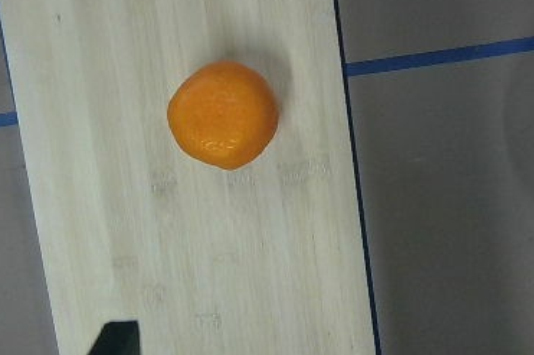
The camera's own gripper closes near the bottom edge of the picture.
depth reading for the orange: 43.0 cm
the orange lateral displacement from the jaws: 5.4 cm to the left
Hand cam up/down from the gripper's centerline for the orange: up
